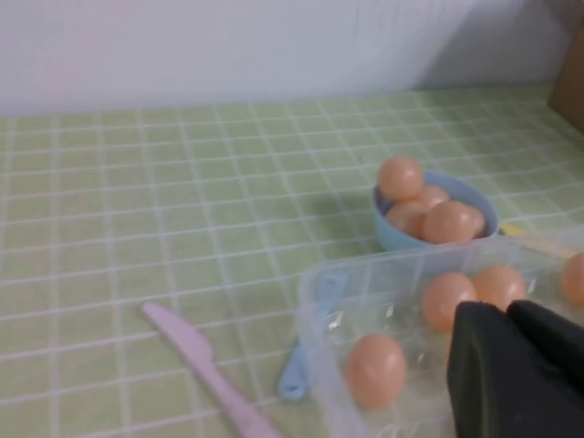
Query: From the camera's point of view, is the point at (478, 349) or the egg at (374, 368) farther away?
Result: the egg at (374, 368)
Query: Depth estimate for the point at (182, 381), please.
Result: 43.2 cm
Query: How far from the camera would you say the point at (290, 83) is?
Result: 79.4 cm
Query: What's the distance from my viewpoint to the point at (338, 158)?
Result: 69.6 cm
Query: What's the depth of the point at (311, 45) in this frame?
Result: 76.5 cm
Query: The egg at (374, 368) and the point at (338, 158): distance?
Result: 34.8 cm
